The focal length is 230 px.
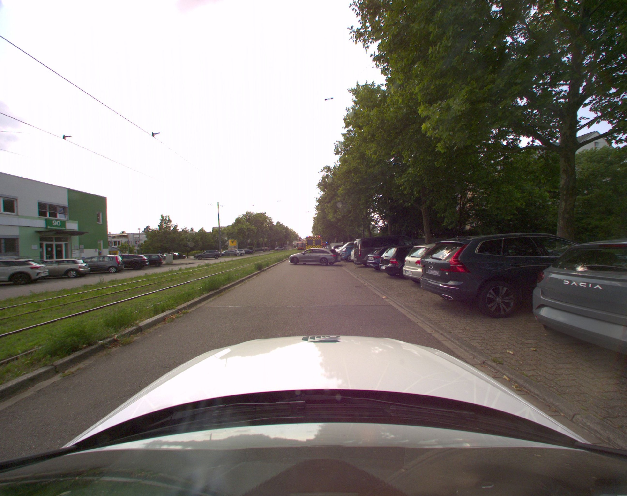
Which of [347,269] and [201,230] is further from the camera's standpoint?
[201,230]

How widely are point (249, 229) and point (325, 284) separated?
5387 cm

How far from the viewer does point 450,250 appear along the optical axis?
497cm

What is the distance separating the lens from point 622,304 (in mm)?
2417

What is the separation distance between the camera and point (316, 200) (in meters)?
22.2

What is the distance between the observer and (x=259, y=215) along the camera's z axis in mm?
75812

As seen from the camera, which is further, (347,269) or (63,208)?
(63,208)

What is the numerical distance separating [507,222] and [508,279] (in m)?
28.2

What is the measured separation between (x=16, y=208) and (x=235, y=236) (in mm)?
34991

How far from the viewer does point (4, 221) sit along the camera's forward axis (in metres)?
22.1

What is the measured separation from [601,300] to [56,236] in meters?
40.6

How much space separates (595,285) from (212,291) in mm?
8456

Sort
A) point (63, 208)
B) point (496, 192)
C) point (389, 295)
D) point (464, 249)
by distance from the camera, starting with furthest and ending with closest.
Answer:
point (63, 208) > point (496, 192) > point (389, 295) > point (464, 249)

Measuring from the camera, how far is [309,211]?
4814 centimetres

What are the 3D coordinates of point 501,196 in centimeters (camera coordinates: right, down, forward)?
(1542, -414, 1972)

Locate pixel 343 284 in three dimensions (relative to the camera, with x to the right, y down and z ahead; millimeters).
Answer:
(1079, 1543, 9800)

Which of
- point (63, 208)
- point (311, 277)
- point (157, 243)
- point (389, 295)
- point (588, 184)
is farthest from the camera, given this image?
point (157, 243)

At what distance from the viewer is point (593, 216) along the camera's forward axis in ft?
73.9

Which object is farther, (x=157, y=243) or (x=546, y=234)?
(x=157, y=243)

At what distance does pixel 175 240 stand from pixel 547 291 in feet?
152

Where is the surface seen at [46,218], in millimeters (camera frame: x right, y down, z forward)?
(-29844, -3101, 25832)

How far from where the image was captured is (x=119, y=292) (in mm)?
8810

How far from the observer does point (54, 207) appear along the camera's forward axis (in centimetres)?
2864
